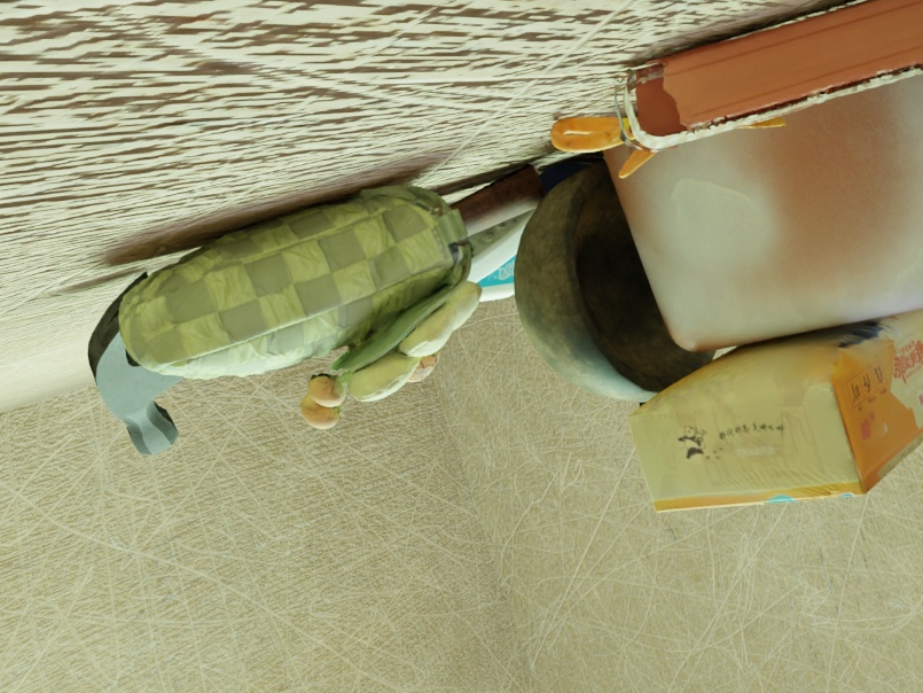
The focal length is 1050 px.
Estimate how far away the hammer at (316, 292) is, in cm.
66.6
